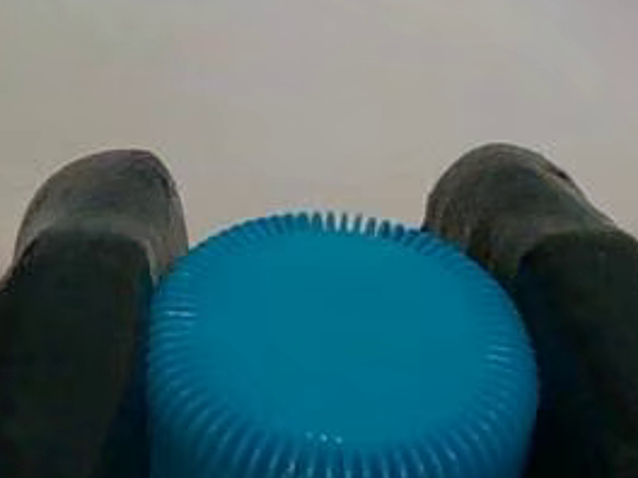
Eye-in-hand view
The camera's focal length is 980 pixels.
Q: Am I right that the surface at (90, 61) is closer to the camera than the surface at (209, 353), or not?
A: no
Q: Where along the depth axis is the surface at (122, 452), counting from the camera? [centimeters] Round it.
A: ~6 cm
Q: Estimate the distance from the camera to the surface at (146, 399). [centimeters] Round it.
A: ~7 cm
Q: How much distance separates the camera from the surface at (126, 353)? [centimeters] Round it.
A: ~7 cm
Q: Range to the surface at (484, 47)? [centimeters] Round it.
A: ~22 cm
Q: At what distance from the camera does the surface at (503, 155) appear? [centimeters] Round it.
A: ~10 cm
Q: how far the surface at (122, 452) from the surface at (503, 155)
[centimeters] Round it.
A: ~5 cm
